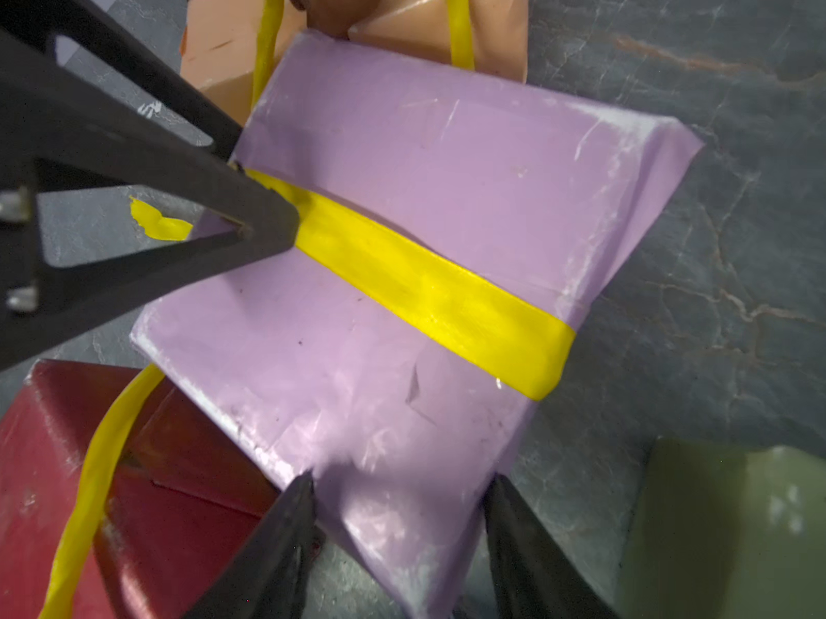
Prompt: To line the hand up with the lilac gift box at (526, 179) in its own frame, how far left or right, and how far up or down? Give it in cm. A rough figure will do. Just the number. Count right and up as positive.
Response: (+4, +7)

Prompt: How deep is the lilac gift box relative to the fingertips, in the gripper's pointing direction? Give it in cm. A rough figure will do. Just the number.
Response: 4

